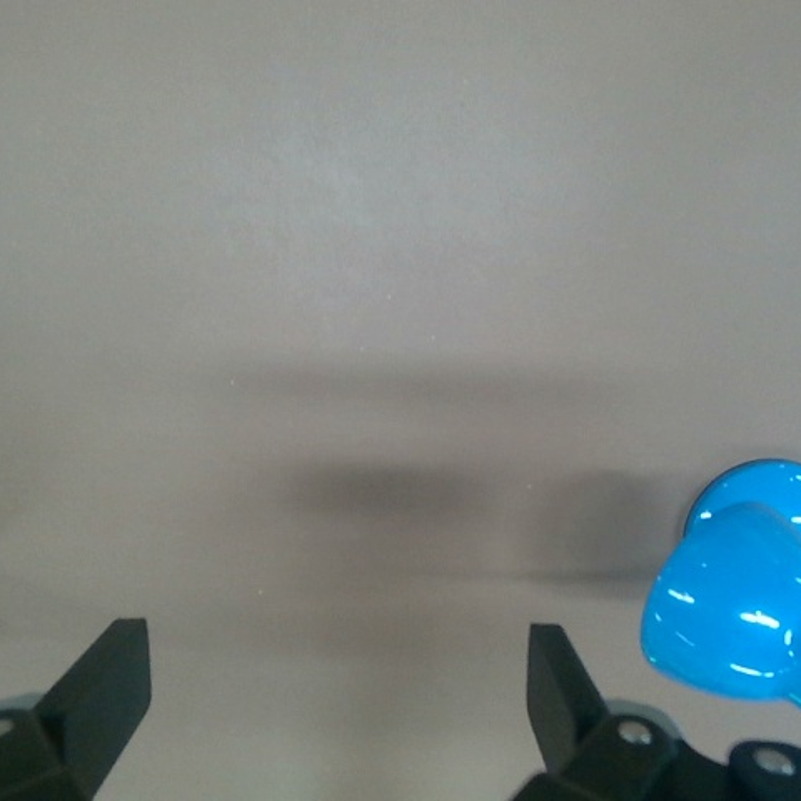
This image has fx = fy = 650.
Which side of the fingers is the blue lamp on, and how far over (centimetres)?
right by 19.1 cm
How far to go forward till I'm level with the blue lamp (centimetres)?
~14.8 cm
